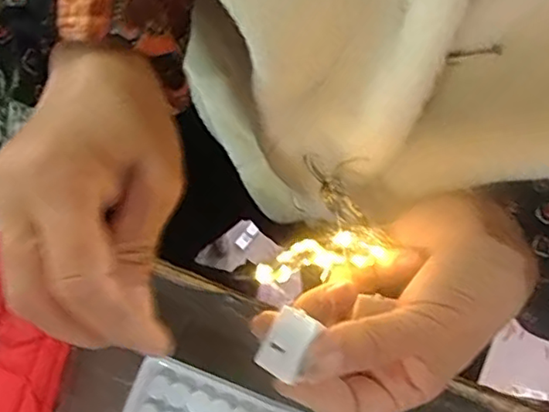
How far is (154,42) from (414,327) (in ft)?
0.524

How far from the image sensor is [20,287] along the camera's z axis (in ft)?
0.699

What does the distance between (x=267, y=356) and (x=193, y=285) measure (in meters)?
0.111

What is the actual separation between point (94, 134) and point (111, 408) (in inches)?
6.82

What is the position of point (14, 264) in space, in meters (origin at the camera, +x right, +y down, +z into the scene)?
(-0.095, 0.022, 0.213)

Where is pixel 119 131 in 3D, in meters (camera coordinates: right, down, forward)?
(-0.059, -0.028, 0.229)

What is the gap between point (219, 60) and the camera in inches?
15.92

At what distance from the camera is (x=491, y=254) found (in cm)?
25.5

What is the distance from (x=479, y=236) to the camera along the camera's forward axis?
26.2 centimetres

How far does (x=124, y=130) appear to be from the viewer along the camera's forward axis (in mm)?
231

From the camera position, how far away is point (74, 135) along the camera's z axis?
0.217 metres

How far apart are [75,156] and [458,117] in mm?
157

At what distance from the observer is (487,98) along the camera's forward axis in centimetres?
25.2

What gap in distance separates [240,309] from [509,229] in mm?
149

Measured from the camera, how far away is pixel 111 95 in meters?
0.237

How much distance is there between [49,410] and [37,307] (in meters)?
0.133

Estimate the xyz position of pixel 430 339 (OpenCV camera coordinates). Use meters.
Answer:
(0.061, 0.053, 0.233)

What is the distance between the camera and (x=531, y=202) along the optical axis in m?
0.254
